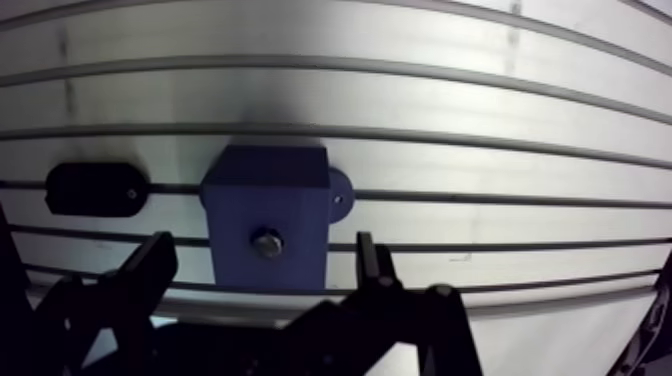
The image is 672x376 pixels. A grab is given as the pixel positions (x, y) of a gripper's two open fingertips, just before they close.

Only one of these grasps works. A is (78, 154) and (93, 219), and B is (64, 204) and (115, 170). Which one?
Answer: A

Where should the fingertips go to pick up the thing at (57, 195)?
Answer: [[81, 146], [104, 227]]

